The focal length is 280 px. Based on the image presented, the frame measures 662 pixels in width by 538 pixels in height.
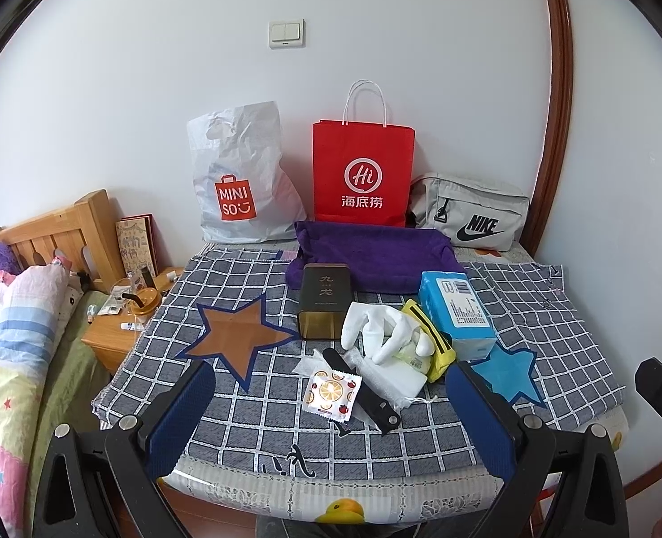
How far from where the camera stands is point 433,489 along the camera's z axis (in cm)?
22.1

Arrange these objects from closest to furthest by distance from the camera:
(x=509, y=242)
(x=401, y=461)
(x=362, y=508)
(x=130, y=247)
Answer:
(x=362, y=508)
(x=401, y=461)
(x=509, y=242)
(x=130, y=247)

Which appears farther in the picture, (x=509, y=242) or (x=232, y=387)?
(x=509, y=242)

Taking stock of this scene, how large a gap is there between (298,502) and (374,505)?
0.270ft

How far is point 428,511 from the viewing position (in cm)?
20.3

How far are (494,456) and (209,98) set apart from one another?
2.718 feet

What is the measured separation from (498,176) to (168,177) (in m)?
1.004

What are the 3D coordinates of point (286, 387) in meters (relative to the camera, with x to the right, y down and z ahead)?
(-0.059, 0.155, 0.336)

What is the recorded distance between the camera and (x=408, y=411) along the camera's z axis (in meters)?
0.311

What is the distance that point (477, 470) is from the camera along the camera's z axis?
0.232 meters

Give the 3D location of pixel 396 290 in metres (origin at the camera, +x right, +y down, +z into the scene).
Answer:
(0.120, 0.038, 0.495)

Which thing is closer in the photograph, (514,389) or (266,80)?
(514,389)

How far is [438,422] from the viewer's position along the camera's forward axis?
0.969ft

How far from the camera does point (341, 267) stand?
1.526 ft

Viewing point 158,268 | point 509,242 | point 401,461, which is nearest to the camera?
point 401,461

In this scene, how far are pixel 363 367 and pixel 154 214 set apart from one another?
0.827 m

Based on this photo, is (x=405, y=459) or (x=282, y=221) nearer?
(x=405, y=459)

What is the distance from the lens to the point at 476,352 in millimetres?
363

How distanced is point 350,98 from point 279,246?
418 mm

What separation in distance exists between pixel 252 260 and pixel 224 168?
0.679 feet

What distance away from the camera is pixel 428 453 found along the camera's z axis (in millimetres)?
258

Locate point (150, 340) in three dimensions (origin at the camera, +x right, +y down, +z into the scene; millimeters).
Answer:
(-299, 113, 372)

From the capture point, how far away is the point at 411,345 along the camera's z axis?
303 millimetres
